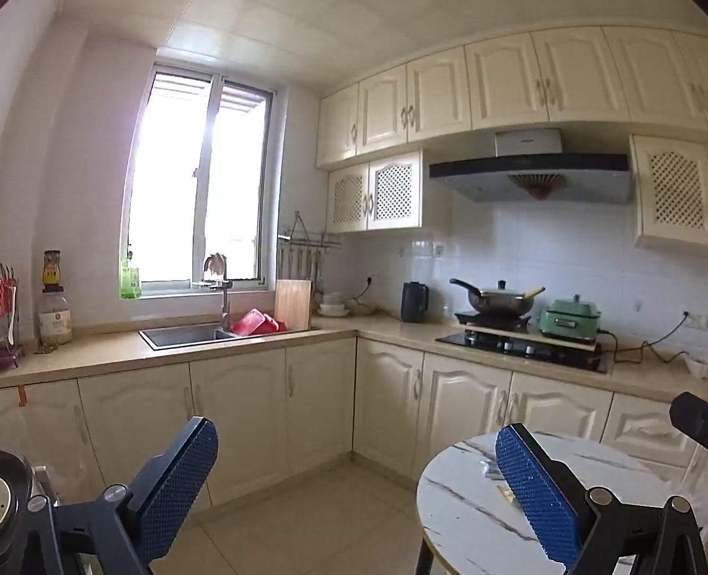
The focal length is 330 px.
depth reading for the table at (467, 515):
1.2 ft
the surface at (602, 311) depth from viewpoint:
4.4 ft
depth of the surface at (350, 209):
7.3 ft
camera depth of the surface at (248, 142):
6.5 ft
